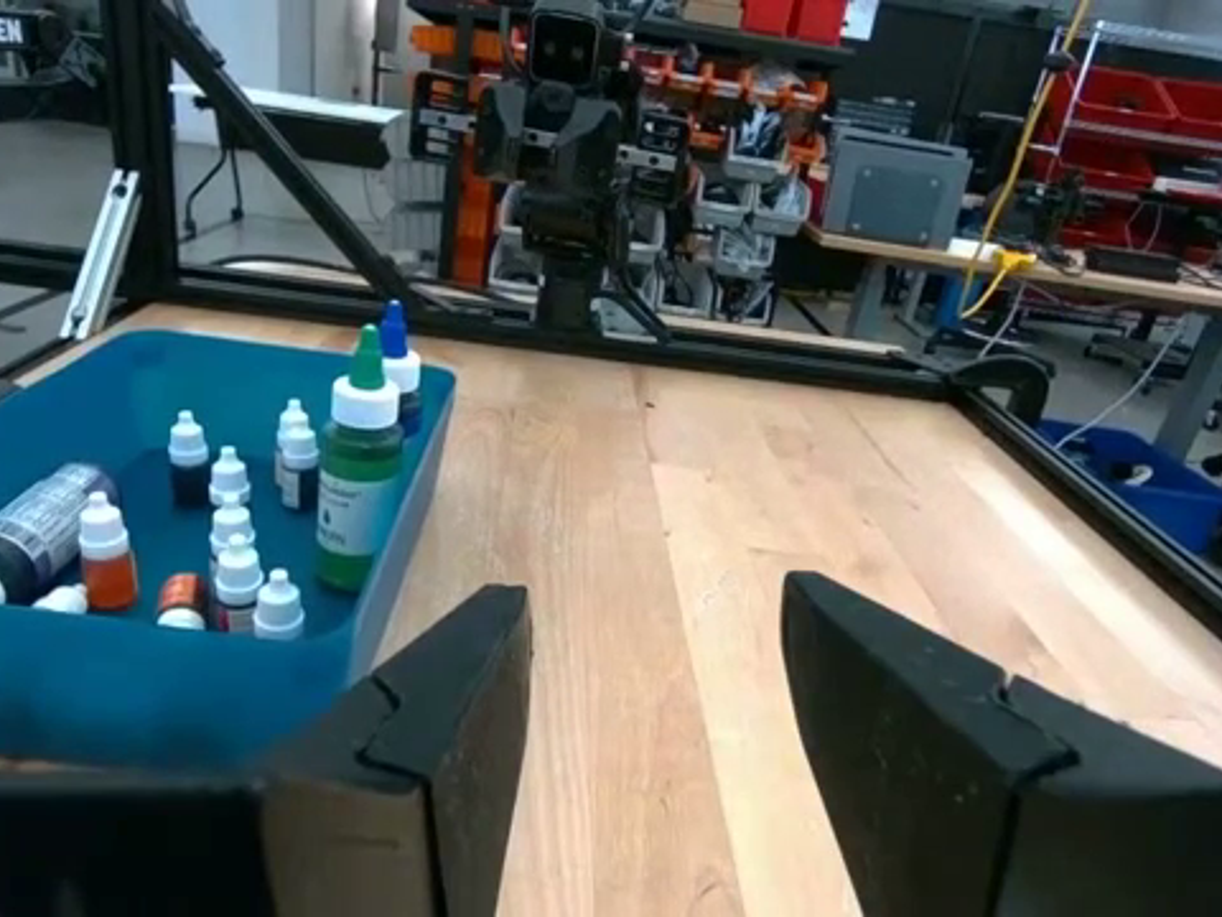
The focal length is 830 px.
Q: Looking at the taller green bottle near [362, 436], how wide is it? Reply in plain English.
A: Edge to edge, the taller green bottle near [362, 436] spans 3.4 cm.
Q: How much distance lies between the tiny orange bottle near [103, 536] and the taller green bottle near [362, 436], point to point? Reply in plain English.
A: Measured point to point, the tiny orange bottle near [103, 536] and the taller green bottle near [362, 436] are 10.4 cm apart.
Q: Before I go further, how long is the taller green bottle near [362, 436]? Reply in plain English.
A: The estimated length of the taller green bottle near [362, 436] is 11.7 cm.
Q: What's the camera depth reading for the tiny orange bottle near [103, 536]? Reply in plain English.
A: The distance from the camera to the tiny orange bottle near [103, 536] is 31.2 cm.
Q: How far is the taller green bottle near [362, 436] from me, looking through this camera? Reply in plain English.
A: From the viewpoint of this photo, the taller green bottle near [362, 436] is 34.3 cm away.
